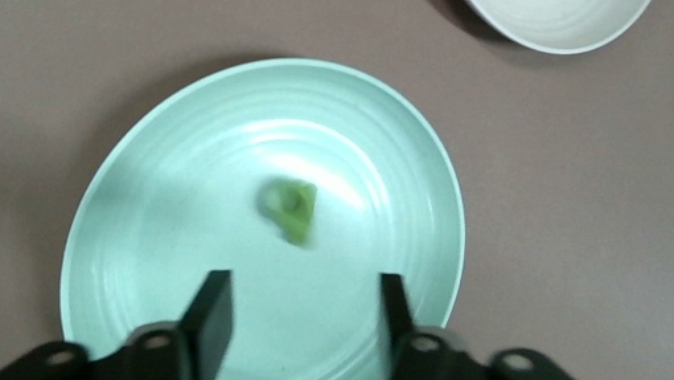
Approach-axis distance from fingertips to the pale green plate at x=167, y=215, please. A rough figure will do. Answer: 7 centimeters
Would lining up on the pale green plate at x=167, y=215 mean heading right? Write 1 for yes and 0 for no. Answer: 0
